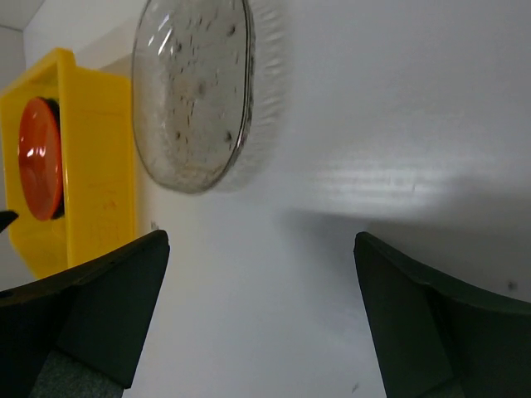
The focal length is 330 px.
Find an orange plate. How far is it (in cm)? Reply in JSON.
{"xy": [39, 138], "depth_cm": 38.1}
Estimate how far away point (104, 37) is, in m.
0.344
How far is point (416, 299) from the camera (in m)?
0.083
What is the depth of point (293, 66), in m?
0.170
